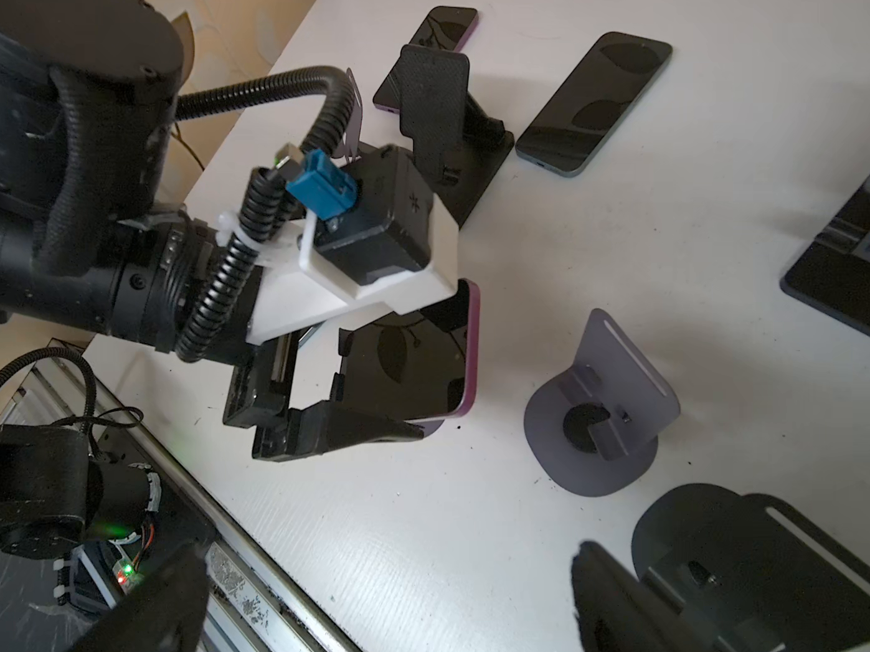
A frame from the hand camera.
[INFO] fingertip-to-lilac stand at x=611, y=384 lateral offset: right 12.5 cm
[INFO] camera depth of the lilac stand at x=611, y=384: 23.4 cm
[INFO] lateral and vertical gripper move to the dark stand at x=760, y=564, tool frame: right 16.5 cm, down 8.2 cm
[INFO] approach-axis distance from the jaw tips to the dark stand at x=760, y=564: 6.1 cm
